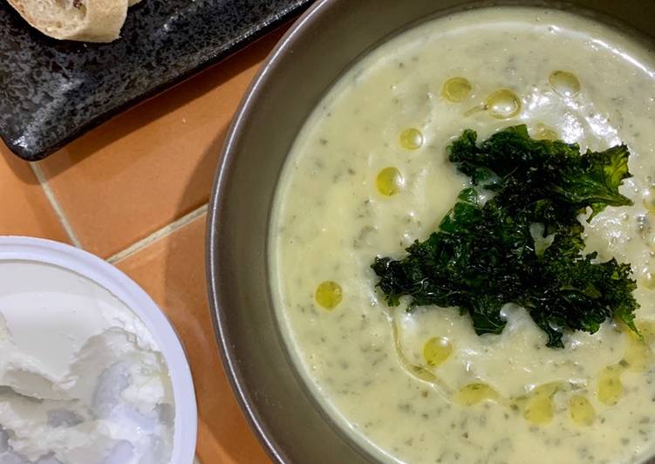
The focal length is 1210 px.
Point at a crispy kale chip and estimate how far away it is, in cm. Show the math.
Position in the image: (521, 238)
Edge pixels: (382, 288), (631, 201)
Size in pixels = √((631 − 382)² + (288 − 201)²) = 264 px
True size ≈ 8.6 cm
Depth = focal length × true size ÷ size in pixels = 1210 × 8.6 ÷ 264 = 39.4 cm
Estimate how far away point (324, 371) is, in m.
0.414
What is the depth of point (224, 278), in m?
0.396
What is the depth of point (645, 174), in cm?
40.4
